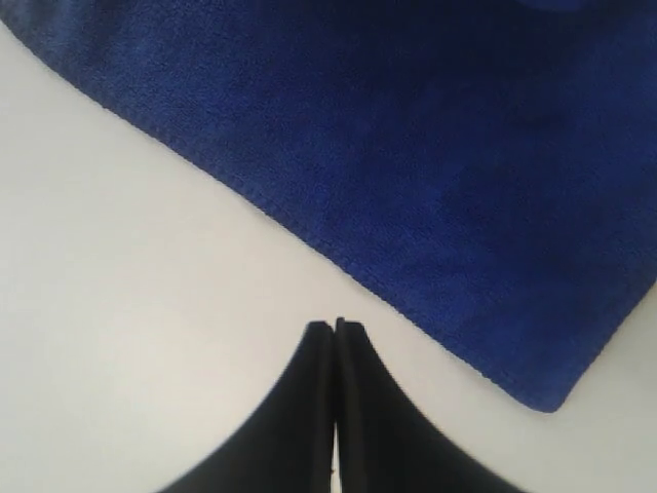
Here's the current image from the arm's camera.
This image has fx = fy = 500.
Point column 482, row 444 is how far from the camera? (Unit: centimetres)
20.6 centimetres
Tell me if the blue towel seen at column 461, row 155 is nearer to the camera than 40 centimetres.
Yes
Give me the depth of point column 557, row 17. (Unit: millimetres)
202 millimetres
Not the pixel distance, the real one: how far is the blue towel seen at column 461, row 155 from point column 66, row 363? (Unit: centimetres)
18.0 centimetres
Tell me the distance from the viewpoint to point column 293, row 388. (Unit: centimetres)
8.6 centimetres
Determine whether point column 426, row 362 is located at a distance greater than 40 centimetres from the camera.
No
